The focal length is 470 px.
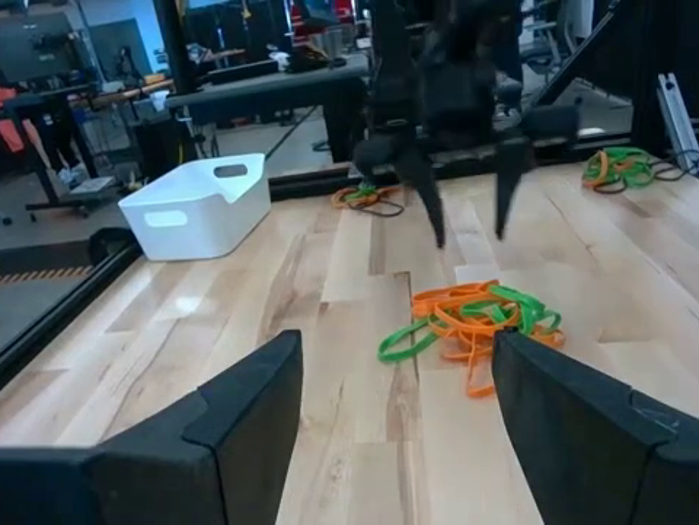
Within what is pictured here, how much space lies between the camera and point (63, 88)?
390.9cm

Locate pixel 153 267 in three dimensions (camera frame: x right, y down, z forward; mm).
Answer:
(-247, 7, 596)

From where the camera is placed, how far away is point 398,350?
370 millimetres

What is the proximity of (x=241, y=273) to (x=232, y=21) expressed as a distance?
3222mm

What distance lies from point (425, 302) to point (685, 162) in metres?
0.46

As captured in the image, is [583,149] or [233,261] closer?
[233,261]

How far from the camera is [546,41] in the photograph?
5132mm

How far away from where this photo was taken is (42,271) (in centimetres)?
310.5

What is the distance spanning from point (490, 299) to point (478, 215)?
230mm

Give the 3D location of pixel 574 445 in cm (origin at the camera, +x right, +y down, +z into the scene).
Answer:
(3.5, 2.9, 7.2)

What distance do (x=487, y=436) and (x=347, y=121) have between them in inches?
34.85

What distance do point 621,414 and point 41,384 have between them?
0.47 m

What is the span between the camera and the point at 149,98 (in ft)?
14.82

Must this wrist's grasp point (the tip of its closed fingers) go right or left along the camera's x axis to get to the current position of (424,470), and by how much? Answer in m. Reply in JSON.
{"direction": "right", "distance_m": 0.031}

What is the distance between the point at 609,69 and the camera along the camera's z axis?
72.3 centimetres

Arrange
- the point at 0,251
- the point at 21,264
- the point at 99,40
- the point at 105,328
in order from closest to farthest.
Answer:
the point at 105,328, the point at 21,264, the point at 0,251, the point at 99,40

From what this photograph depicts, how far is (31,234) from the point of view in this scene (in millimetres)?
3870

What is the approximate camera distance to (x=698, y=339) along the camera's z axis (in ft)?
1.07

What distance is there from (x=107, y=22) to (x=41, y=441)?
4607 mm

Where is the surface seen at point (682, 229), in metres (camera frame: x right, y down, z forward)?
(0.334, -0.033, 0.465)

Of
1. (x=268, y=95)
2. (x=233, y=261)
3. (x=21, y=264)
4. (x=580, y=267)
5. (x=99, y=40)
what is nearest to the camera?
(x=580, y=267)

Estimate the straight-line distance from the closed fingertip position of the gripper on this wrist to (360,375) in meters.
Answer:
0.25

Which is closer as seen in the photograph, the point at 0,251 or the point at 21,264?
the point at 21,264

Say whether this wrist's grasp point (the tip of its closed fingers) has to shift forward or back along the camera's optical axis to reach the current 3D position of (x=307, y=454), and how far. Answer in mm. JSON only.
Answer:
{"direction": "forward", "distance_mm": 184}

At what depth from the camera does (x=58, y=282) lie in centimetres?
291.0

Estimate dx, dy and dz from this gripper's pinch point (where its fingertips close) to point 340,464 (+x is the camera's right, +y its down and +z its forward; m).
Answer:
(-0.017, 0.101, 0.173)

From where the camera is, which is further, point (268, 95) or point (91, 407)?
point (268, 95)
